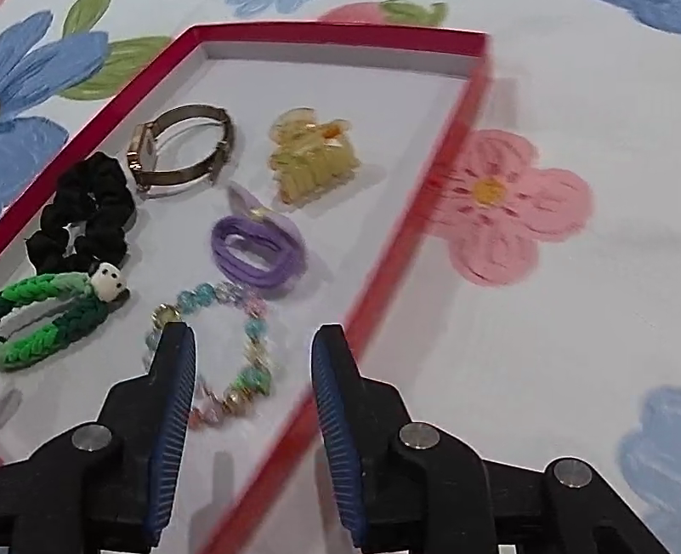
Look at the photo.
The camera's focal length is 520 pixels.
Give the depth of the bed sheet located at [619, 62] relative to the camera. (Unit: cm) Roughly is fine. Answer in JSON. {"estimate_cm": 24}
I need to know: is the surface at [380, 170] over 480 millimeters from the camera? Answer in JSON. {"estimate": false}
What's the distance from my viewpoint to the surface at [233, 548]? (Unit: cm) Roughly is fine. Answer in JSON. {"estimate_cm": 15}
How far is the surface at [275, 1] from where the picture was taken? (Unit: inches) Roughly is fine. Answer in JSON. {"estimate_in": 14}
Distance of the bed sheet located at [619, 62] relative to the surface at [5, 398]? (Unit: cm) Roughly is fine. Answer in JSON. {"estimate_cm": 36}
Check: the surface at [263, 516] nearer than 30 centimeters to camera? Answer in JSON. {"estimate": true}
